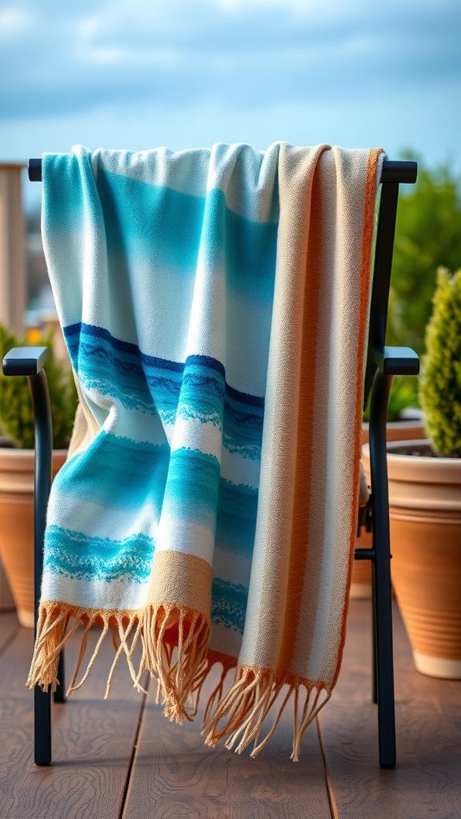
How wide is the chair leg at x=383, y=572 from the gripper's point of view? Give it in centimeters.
2.6 cm
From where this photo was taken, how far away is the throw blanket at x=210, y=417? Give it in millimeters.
1845 mm
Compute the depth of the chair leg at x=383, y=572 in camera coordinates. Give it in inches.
77.2 in
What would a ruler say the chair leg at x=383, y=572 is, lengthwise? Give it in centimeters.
62.6 cm
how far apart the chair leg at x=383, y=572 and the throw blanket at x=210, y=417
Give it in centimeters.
38.8 cm
